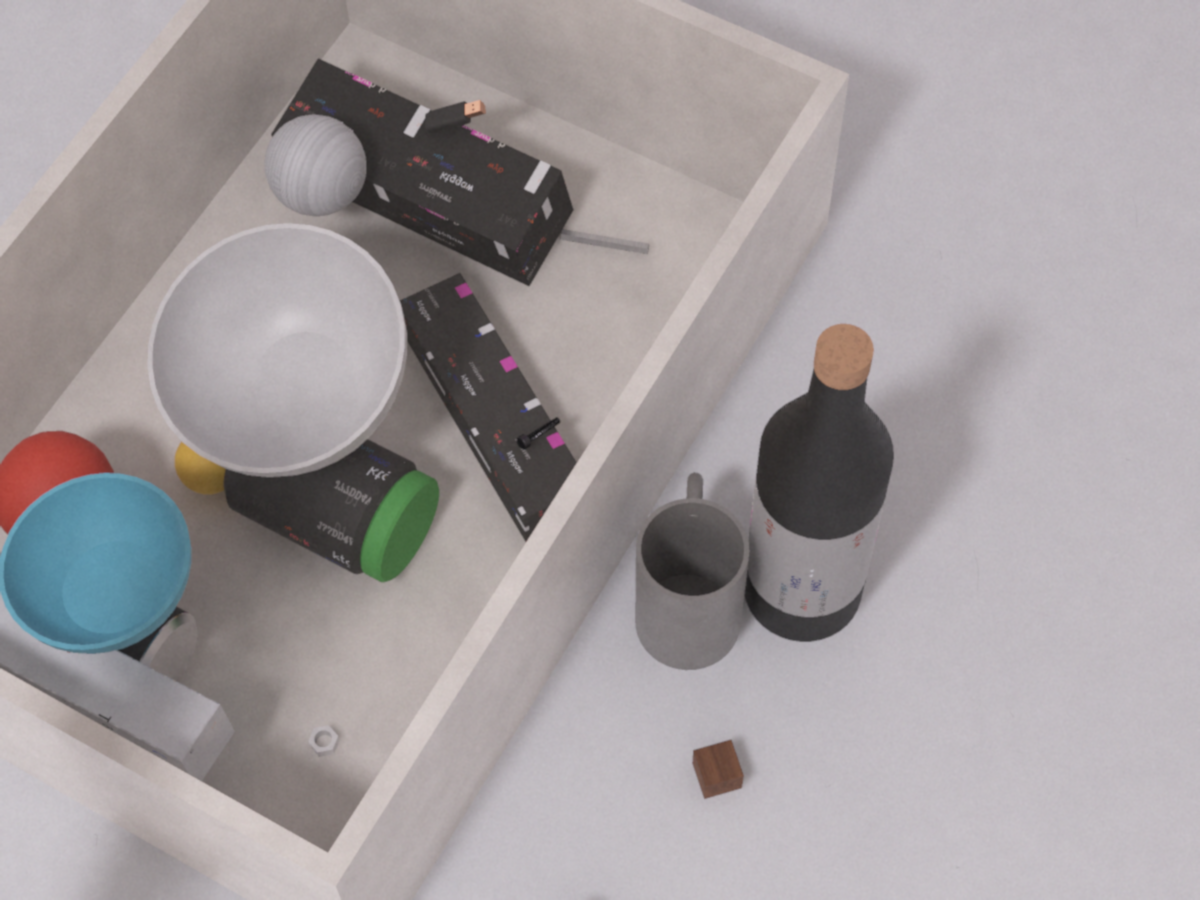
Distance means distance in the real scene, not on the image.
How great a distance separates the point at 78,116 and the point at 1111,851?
34.56 inches

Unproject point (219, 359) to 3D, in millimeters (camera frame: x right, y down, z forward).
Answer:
(-238, -57, 1361)

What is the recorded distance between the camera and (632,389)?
1.267m

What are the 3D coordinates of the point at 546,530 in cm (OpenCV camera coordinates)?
(-3.0, 4.5, 122.5)

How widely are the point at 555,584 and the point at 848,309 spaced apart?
342 millimetres

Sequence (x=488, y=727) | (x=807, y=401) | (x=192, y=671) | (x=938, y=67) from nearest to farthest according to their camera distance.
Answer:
(x=807, y=401) → (x=488, y=727) → (x=192, y=671) → (x=938, y=67)

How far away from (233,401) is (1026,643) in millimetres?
521

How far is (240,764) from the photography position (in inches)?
52.69

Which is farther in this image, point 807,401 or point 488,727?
point 488,727

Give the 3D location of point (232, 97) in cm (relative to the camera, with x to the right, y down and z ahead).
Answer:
(-25.2, -24.2, 149.2)

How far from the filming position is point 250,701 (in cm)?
135.8

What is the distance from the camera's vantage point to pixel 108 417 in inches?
57.20

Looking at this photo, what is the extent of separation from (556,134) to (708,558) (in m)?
0.365

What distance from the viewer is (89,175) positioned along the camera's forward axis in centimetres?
136.6

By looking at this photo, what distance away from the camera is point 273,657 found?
1.371m

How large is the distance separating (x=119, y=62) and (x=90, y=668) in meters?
0.533

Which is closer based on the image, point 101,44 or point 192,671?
point 192,671

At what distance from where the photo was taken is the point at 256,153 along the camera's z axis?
5.092ft

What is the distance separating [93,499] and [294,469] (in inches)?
4.80

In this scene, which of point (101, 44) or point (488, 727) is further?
point (101, 44)

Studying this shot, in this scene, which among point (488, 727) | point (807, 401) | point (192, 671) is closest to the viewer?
point (807, 401)

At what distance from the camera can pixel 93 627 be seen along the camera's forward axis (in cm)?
127.2

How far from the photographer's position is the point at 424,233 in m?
1.510
